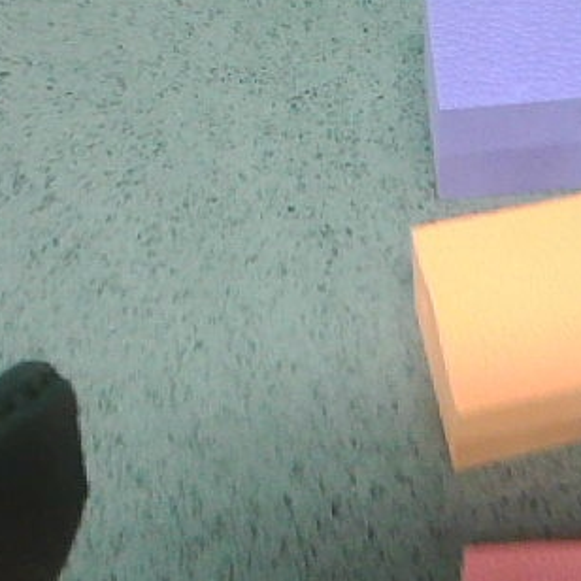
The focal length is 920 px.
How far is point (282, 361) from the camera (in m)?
0.320
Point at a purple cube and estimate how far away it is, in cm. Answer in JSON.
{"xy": [525, 87], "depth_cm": 30.1}
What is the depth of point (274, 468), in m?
0.301
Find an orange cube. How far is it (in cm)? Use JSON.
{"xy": [536, 334], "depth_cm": 25.7}
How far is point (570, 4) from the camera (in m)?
0.317
